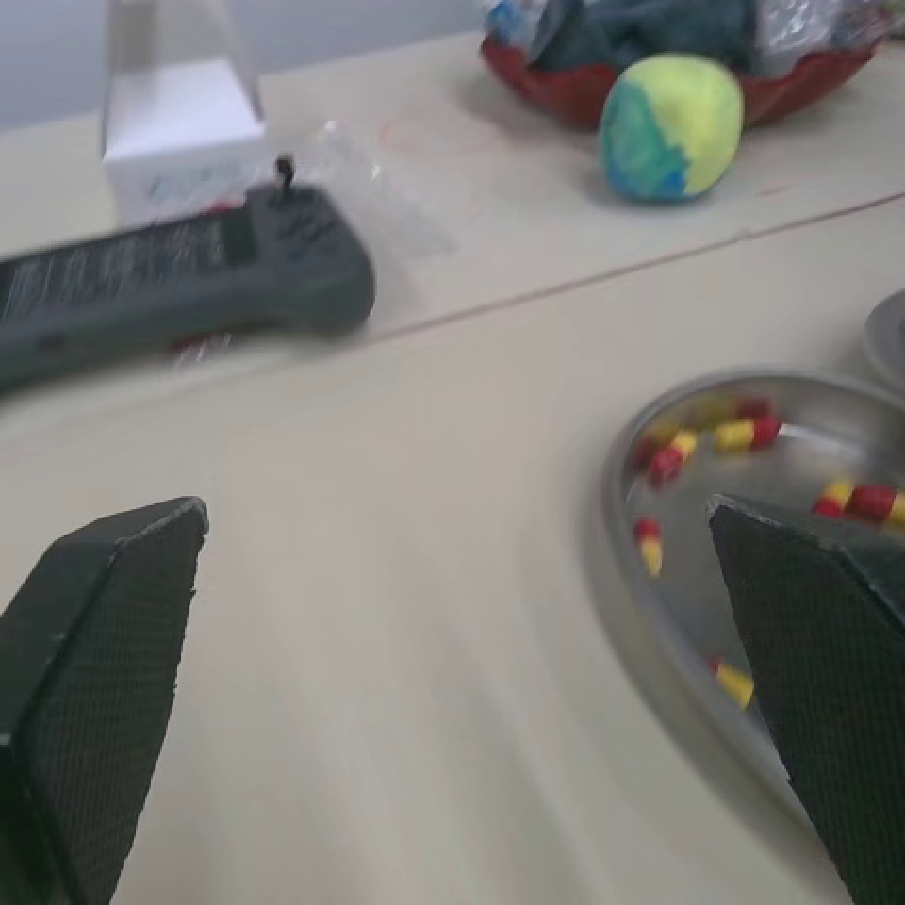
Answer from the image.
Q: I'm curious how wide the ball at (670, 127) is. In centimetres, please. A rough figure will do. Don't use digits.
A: Seven centimetres
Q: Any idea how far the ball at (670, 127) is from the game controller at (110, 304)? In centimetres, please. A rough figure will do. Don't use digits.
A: Twenty-seven centimetres
